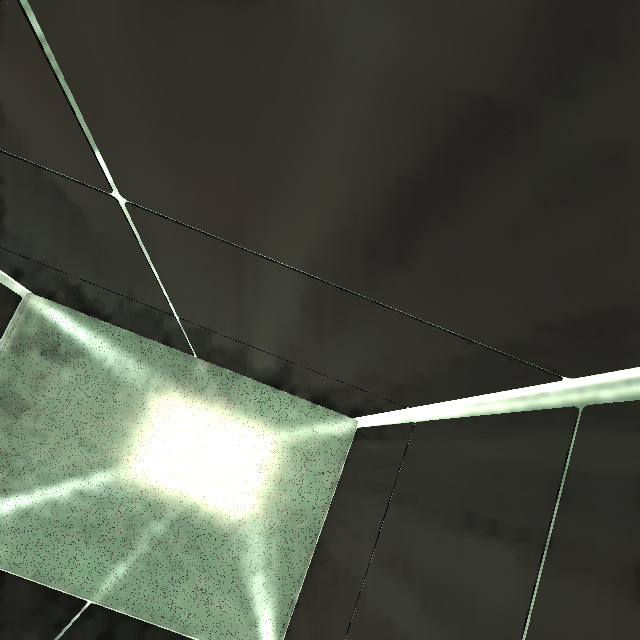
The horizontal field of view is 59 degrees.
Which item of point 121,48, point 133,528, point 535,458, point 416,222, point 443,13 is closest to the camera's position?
point 443,13

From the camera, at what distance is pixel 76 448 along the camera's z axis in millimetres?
838

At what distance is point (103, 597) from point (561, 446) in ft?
2.399

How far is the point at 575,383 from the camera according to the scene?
12.62 inches

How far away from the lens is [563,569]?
27.4cm

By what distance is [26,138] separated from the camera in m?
0.267

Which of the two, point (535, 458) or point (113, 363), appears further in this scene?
point (113, 363)

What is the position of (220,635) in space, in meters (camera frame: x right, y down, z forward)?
(-0.143, 0.453, 0.815)

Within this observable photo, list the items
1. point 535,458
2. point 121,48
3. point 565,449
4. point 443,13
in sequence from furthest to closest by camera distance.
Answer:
point 535,458 → point 565,449 → point 121,48 → point 443,13

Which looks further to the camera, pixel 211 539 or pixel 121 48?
pixel 211 539

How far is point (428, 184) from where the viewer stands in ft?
0.588

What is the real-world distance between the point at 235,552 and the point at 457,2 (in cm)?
84.7

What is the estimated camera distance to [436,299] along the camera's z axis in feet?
0.892

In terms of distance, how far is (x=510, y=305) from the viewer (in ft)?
0.809

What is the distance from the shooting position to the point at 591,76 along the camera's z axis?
118mm

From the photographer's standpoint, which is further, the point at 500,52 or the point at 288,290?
the point at 288,290

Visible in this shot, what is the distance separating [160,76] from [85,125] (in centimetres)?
7.3

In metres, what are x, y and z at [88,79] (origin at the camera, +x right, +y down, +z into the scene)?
(-0.079, -0.082, 0.194)

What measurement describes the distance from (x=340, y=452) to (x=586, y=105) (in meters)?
0.808

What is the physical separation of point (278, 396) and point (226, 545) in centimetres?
23.2

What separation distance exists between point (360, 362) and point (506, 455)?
0.469 feet

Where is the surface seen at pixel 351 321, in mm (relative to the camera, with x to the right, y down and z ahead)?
(20, 1, 363)

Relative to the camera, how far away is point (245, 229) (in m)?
0.276
